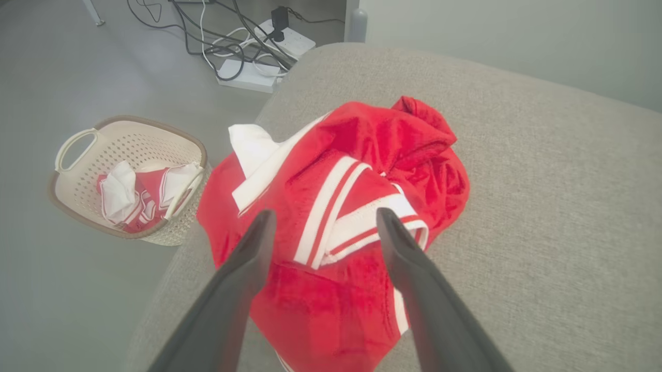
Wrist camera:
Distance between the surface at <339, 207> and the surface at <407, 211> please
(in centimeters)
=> 3.8cm
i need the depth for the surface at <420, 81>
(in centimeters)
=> 29.4cm
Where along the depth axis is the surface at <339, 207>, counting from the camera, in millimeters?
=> 144mm
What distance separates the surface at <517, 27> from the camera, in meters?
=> 0.489m
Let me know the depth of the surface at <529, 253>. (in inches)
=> 7.6in
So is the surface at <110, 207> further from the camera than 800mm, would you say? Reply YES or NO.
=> NO
